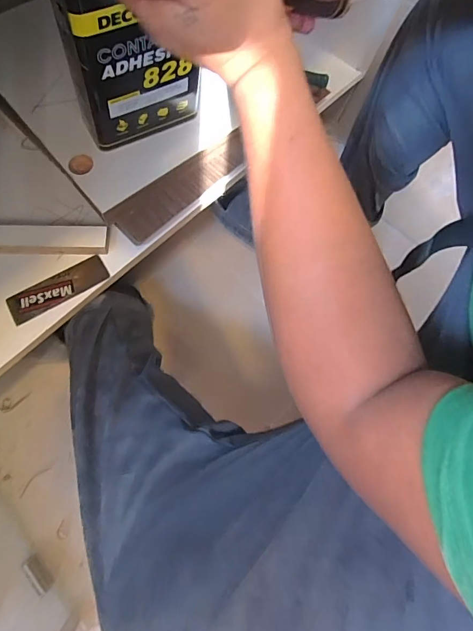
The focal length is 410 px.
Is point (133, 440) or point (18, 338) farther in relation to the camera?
point (18, 338)

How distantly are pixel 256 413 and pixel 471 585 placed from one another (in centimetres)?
42.3

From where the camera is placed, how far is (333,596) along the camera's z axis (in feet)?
0.89

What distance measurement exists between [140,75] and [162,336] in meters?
0.38

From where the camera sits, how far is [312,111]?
0.772 ft

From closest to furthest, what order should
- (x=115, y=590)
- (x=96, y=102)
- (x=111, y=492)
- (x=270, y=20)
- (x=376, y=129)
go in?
(x=270, y=20)
(x=115, y=590)
(x=111, y=492)
(x=96, y=102)
(x=376, y=129)

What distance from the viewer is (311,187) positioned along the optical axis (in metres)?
0.25

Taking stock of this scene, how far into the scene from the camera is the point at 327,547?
0.28 meters

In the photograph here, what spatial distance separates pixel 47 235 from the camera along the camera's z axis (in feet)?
1.69

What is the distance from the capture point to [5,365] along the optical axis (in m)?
0.49

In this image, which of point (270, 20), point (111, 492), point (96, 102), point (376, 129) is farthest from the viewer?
point (376, 129)

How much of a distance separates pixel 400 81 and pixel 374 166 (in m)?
0.11

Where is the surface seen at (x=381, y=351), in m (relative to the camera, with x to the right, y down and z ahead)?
(0.077, 0.016, 0.239)

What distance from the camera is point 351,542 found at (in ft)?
0.94

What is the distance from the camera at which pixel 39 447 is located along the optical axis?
0.59 metres

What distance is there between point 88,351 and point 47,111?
0.38m

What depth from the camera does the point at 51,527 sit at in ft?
1.83

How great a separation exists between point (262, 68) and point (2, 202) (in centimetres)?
47.4

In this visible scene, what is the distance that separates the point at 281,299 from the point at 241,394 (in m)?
0.40

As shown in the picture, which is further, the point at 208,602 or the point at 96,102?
the point at 96,102

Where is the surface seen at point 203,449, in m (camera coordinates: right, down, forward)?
(-0.029, 0.105, 0.355)

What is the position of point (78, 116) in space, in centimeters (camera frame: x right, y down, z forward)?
(-23.8, -30.1, 54.6)

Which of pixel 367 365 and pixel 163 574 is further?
pixel 163 574
